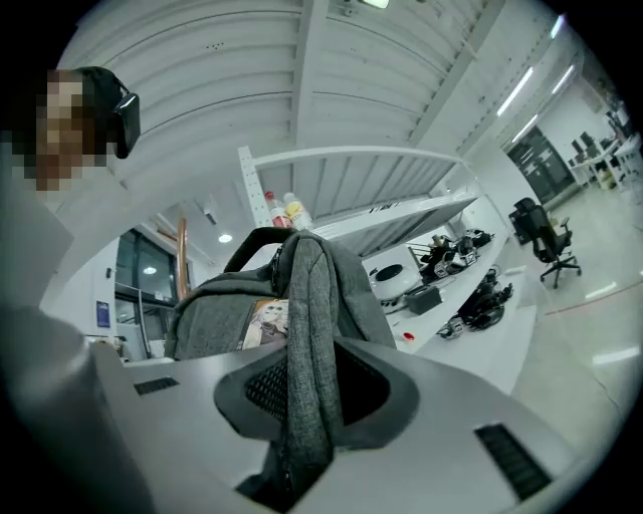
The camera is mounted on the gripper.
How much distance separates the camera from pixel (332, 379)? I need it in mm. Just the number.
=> 73
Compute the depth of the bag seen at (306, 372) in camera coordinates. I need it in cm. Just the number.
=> 7.3
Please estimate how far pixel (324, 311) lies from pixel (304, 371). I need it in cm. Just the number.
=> 3.9
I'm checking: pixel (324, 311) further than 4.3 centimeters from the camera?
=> Yes.
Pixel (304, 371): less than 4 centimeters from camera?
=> No.
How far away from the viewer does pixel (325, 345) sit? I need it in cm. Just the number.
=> 8.5
